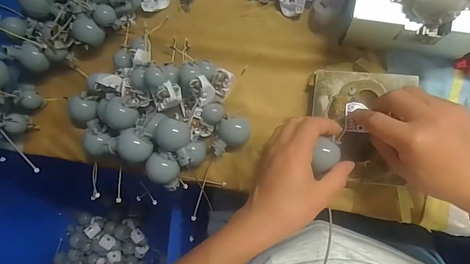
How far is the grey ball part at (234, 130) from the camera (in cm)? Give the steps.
Opposite edges: (217, 132), (250, 132)
True size ≈ 3.8 cm
Size in pixels = 250 - 217 = 33 px
Focal length ≈ 320 px
Distance = focal length × true size / size in pixels = 320 × 3.8 / 33 = 36.8 cm
